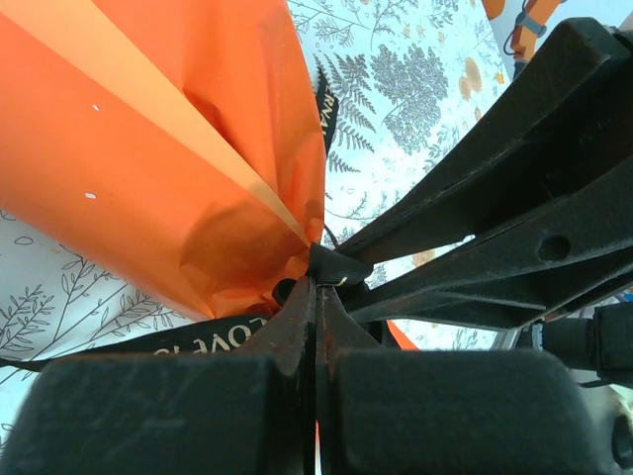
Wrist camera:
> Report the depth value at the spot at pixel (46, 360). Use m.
The spot at pixel (46, 360) sits about 0.160 m away.
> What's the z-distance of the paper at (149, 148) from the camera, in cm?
That's 14.6 cm.
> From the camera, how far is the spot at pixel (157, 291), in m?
About 0.158 m from the camera.
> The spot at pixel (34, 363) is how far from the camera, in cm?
Somewhere near 15.8 cm.
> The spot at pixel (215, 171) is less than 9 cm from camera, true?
No
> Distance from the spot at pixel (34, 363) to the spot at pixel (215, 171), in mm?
I'd say 109 mm.
